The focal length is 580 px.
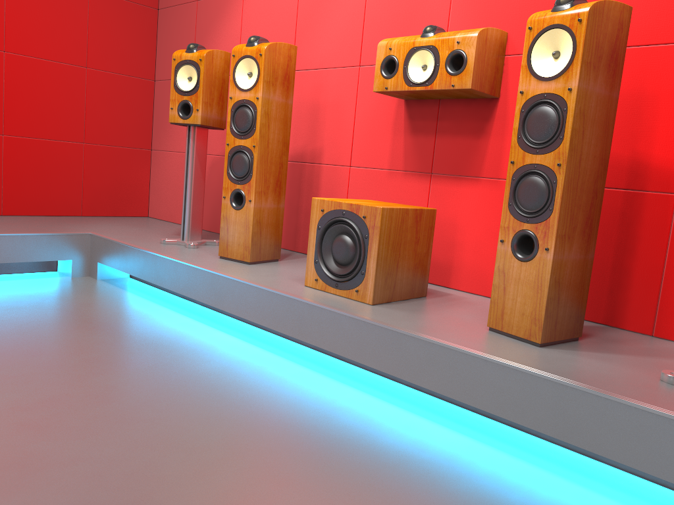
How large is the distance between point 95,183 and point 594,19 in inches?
135

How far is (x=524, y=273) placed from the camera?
1.80 m

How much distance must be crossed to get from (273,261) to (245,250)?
0.19 meters

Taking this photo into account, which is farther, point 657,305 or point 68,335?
point 68,335

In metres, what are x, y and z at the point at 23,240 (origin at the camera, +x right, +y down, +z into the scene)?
(-1.63, -0.06, 3.04)

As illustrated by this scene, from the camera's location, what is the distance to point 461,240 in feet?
8.39

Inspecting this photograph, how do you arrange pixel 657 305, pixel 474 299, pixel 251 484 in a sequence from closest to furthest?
1. pixel 251 484
2. pixel 657 305
3. pixel 474 299

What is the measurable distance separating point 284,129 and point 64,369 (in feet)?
4.81

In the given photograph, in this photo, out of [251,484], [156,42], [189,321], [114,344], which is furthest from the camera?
[156,42]

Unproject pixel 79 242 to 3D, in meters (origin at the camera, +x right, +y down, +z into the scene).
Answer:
(-1.43, -0.06, 3.25)

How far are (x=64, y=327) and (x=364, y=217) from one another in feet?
4.22

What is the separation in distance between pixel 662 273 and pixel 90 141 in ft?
11.6

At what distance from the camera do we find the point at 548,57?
5.76 feet

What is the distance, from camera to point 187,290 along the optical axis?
263 centimetres

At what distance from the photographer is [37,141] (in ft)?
12.3

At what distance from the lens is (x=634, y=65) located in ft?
6.74

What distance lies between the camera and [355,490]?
134 centimetres

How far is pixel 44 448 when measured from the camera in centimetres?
140

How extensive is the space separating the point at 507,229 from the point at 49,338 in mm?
1699

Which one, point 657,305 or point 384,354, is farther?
point 657,305

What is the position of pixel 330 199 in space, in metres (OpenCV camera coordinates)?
(-0.03, -0.21, 2.26)

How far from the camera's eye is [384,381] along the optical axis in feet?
6.79

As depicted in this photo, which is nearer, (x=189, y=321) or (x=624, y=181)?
(x=624, y=181)
